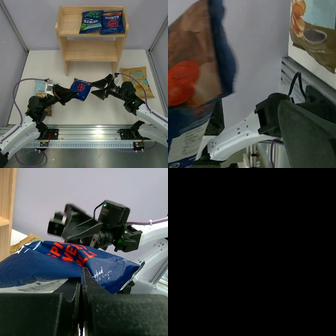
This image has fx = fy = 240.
which of pixel column 195, row 108 and pixel column 286, row 80 does the camera see from farther away
Answer: pixel column 286, row 80
Distance from pixel column 195, row 108 to pixel column 272, row 127 in cm? No need to be exact. Just the number.
Answer: 37
Pixel column 256, row 54: how much farther than pixel column 272, row 127 in cm? No need to be exact. Just the number.
Answer: 30
